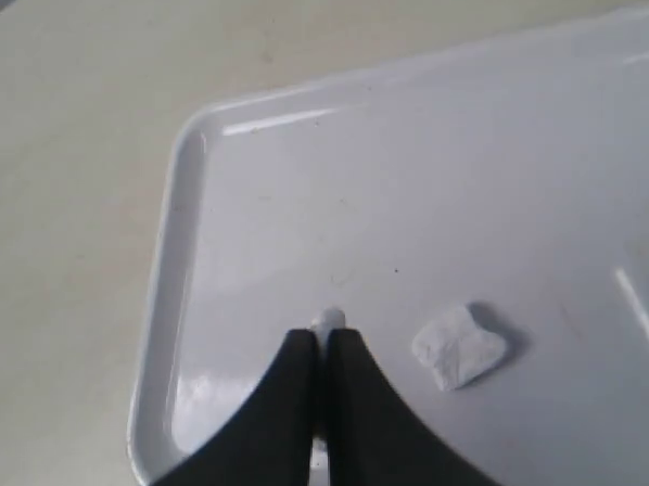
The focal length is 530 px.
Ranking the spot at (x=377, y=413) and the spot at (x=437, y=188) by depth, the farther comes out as the spot at (x=437, y=188).
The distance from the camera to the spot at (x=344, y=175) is 248 millimetres.
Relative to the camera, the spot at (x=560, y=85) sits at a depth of 212 millimetres.
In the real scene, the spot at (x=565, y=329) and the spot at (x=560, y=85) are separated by 96 millimetres, point to point.
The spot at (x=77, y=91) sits 375 millimetres from the camera.
